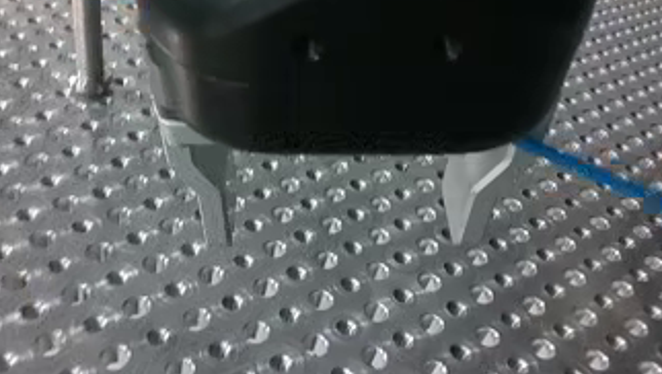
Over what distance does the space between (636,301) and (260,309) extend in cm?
15.1

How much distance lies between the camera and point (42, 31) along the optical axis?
0.321 metres

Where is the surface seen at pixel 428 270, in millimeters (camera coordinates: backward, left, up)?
(-243, -38, -32)

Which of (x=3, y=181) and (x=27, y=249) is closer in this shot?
(x=27, y=249)

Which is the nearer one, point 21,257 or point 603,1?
point 21,257

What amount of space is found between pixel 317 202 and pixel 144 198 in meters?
0.070

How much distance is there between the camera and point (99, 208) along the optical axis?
231mm

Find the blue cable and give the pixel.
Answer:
(595, 175)

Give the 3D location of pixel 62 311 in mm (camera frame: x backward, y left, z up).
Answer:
(-194, 85, -40)

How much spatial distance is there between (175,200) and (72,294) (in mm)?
57

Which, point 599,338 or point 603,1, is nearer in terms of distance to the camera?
point 599,338

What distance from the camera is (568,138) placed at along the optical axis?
342 mm

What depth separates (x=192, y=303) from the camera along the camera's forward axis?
207 mm

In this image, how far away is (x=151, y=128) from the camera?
0.276 meters

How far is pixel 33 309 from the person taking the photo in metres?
0.193

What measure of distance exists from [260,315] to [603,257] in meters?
0.152

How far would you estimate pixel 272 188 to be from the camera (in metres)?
0.261

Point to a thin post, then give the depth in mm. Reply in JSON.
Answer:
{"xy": [91, 17], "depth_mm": 264}

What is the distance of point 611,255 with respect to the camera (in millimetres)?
276
